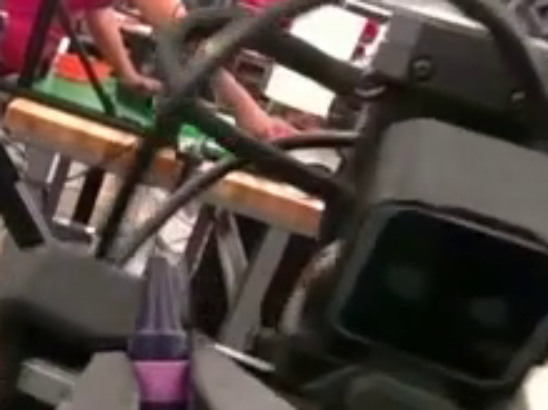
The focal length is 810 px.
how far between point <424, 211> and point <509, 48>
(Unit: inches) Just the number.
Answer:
3
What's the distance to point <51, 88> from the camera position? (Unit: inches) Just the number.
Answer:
65
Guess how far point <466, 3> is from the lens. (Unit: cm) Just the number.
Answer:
23
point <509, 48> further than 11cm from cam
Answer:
yes
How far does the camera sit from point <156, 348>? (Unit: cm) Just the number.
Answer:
10
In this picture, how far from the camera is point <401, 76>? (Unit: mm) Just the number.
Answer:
249
